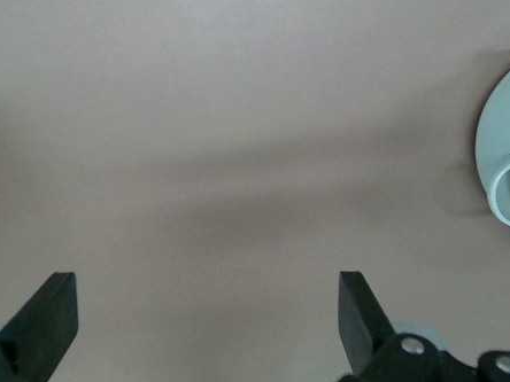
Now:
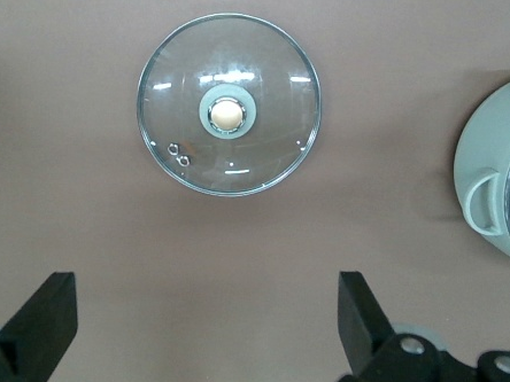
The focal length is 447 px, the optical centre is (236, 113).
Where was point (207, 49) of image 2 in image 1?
[199, 66]
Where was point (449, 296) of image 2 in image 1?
[491, 296]
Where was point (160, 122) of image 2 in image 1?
[160, 144]
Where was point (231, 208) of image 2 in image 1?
[245, 226]
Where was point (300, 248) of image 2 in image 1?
[323, 261]
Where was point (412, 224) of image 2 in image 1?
[440, 222]
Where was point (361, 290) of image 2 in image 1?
on the gripper
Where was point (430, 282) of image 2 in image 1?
[468, 283]
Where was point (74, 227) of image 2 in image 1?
[88, 263]
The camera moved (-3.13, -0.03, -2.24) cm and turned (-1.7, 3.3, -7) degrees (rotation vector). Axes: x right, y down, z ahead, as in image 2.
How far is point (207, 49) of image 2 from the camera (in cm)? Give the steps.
Same point in image 1: (199, 66)
Lens distortion: small
With the camera's turn undone = (199, 66) rotated by (1.7, -3.3, 7) degrees = (180, 46)
Shift in x = 180 - 207 = -27 px
Pixels from centre = 180 - 236 = -56 px
Depth = (focal length * move right - pixels from centre * move ahead) / shift = (447 * (-3.13) - (-56) * (-2.24)) / (-27) = (-1399.11 - 125.44) / (-27) = -1524.55 / (-27) = 56.5 cm
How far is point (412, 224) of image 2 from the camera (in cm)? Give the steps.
Same point in image 1: (440, 222)
Lens distortion: small
With the camera's turn undone = (440, 222) rotated by (1.7, -3.3, 7) degrees = (395, 227)
Shift in x = 395 - 412 = -17 px
Pixels from centre = 395 - 236 = 159 px
Depth = (focal length * move right - pixels from centre * move ahead) / shift = (447 * (-3.13) - 159 * (-2.24)) / (-17) = (-1399.11 - (-356.16)) / (-17) = -1042.95 / (-17) = 61.4 cm
